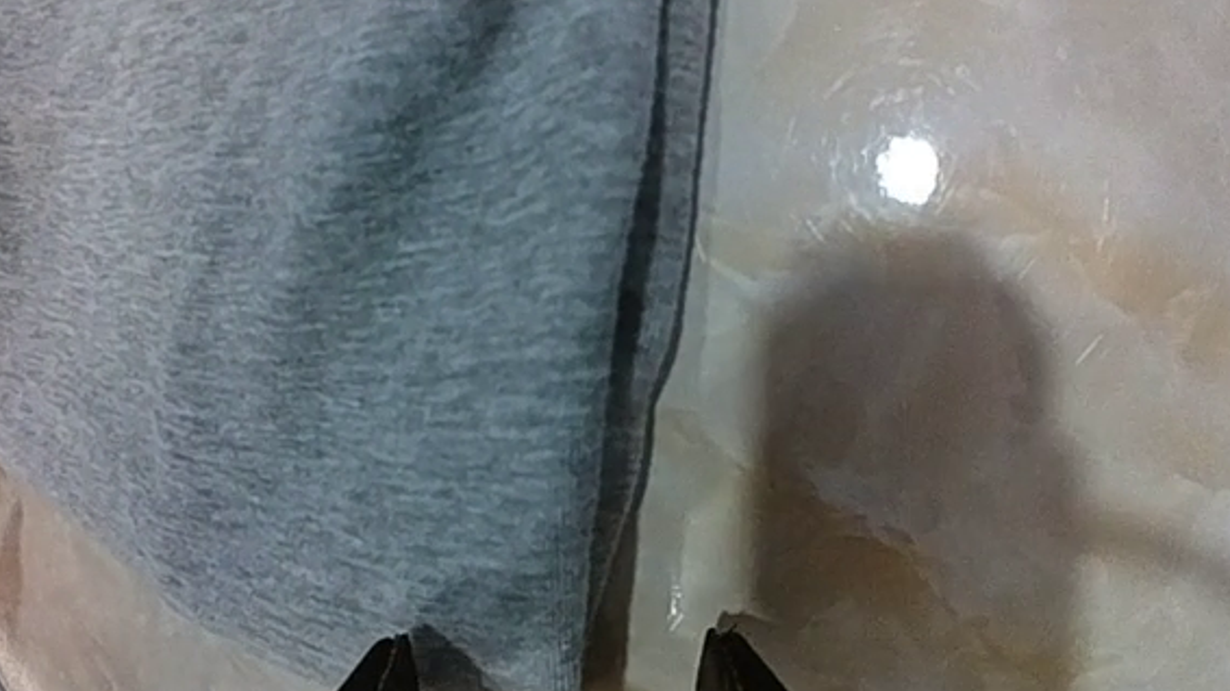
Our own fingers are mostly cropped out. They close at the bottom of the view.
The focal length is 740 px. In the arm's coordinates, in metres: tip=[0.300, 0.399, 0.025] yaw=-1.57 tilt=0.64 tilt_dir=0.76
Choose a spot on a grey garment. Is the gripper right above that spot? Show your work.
Grey garment: at (320, 244)
Going straight down, the gripper lands at: (565, 665)
Gap right in the image ≈ -0.039 m
Gap up in the image ≈ 0.061 m
Image right, in the arm's axes = (cos(yaw), sin(yaw)) = (cos(-1.57), sin(-1.57)) = (0.001, -1.000)
Image up, in the arm's axes = (-sin(yaw), cos(yaw)) = (1.000, 0.001)
Move = gap right · image right + gap up · image up = -0.039 · (0.001, -1.000) + 0.061 · (1.000, 0.001) = (0.061, 0.039) m
New position = tip + move = (0.300, 0.399) + (0.061, 0.039) = (0.361, 0.438) m
Distance to move = √(0.061² + 0.039²) = 0.072 m
Lined up (within 0.02 m)? 0.072 ≥ 0.02, so no
